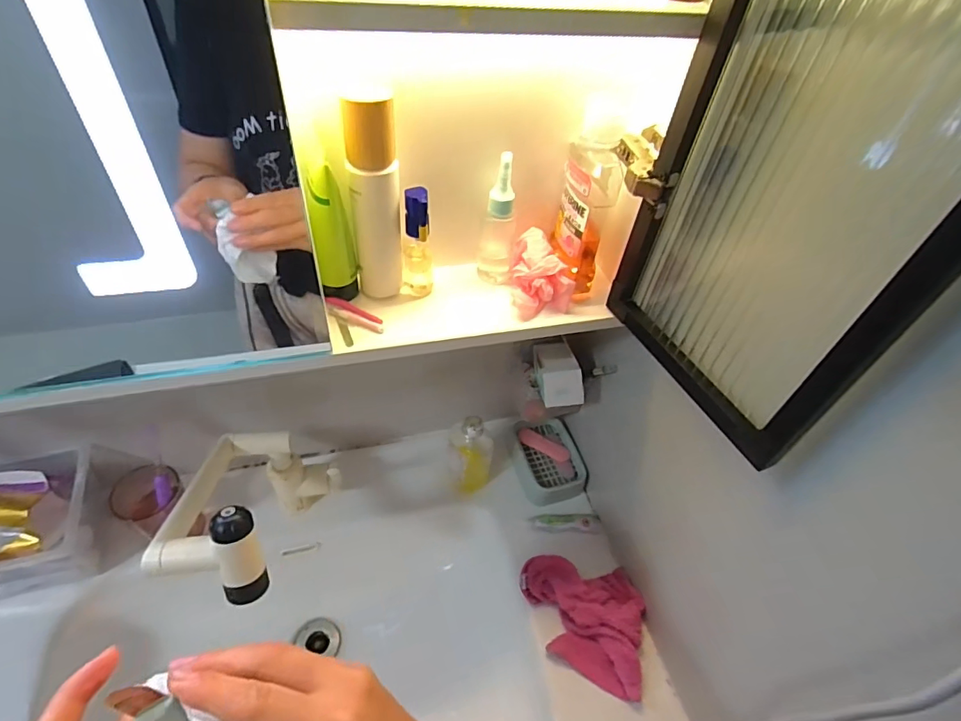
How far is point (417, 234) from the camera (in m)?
0.430
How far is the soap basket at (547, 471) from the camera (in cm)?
73.9
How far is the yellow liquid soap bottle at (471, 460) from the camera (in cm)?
65.9
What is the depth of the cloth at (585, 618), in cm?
59.7
